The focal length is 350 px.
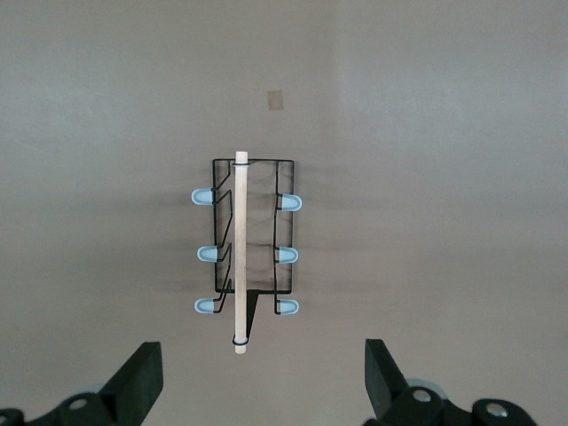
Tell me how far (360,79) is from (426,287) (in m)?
0.366

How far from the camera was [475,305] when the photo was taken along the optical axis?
0.605 meters

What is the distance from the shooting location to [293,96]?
536 millimetres

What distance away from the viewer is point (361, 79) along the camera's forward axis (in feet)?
1.744

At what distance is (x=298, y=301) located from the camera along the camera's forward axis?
0.604 m

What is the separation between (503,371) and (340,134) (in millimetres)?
530

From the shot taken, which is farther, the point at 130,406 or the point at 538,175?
the point at 538,175

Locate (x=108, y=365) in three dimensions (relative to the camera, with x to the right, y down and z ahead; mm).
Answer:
(-329, 274, 629)

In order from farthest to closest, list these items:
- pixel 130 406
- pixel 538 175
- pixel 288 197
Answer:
1. pixel 538 175
2. pixel 288 197
3. pixel 130 406

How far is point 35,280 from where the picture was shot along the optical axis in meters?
0.597

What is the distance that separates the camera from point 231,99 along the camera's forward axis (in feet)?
1.763

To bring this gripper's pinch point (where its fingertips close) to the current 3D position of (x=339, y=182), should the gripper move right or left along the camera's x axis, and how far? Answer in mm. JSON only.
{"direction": "right", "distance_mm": 96}

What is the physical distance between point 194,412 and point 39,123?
574 millimetres

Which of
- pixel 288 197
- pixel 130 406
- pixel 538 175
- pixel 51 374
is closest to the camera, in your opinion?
pixel 130 406

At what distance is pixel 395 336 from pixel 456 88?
0.431m

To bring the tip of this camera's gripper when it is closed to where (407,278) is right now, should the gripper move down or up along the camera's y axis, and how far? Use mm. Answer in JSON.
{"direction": "down", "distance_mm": 44}

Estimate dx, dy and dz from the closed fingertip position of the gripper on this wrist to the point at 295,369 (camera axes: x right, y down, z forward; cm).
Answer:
(2.7, 21.9, 46.6)

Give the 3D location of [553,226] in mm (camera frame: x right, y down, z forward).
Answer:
(451, 17, 576)

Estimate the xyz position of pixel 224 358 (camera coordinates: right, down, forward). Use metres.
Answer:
(-0.113, 0.258, 0.626)

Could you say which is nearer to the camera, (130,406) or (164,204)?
(130,406)

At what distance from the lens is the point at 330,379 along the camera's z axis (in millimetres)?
634

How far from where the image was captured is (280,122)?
1.785ft

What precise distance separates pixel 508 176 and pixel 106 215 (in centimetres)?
67.1

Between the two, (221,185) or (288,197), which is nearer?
(288,197)

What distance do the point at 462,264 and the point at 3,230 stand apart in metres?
0.787

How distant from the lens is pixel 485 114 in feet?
1.777

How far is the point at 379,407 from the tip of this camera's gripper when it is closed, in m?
0.059
